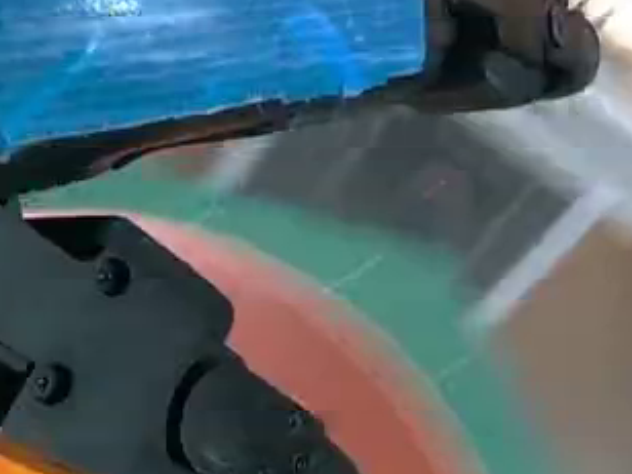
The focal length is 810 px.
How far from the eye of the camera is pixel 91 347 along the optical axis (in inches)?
3.55

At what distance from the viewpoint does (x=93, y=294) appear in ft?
0.295

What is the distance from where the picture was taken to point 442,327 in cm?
50.7

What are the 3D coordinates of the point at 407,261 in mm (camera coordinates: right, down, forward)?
(62, 16, 541)

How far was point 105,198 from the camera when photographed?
16.89 inches

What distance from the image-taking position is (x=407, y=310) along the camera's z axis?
0.499m

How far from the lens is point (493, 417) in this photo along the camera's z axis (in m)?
0.464

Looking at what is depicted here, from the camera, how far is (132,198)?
44.0 cm

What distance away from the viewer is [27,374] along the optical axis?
85 mm

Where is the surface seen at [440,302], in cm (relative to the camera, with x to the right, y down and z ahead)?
(8.2, 4.3, 52.6)

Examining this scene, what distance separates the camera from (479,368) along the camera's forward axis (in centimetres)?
49.5
